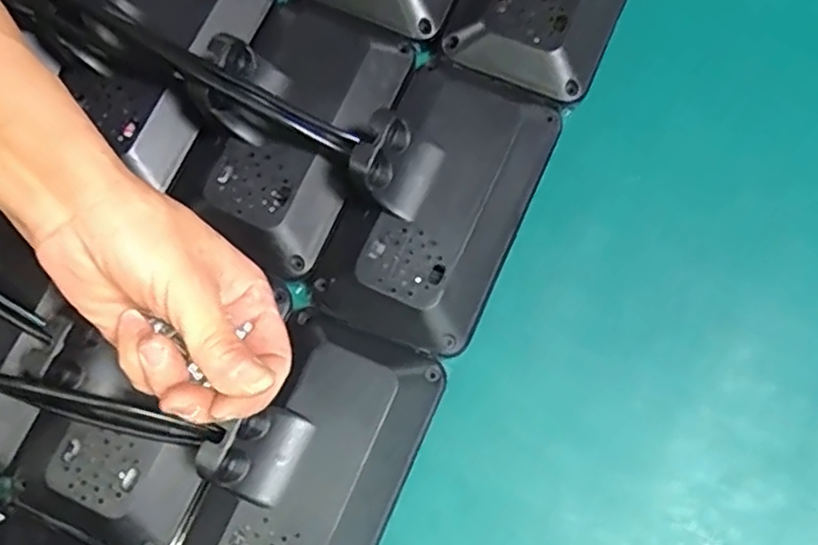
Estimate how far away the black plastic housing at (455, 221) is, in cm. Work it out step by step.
Endpoints: (489, 79), (378, 336)
True size ~ 15.3 cm
Size in pixels = sqrt((489 - 378)**2 + (336 - 79)**2) = 280 px
Focal length ~ 680 px
Distance = focal length * true size / size in pixels = 680 * 15.3 / 280 = 37.2 cm
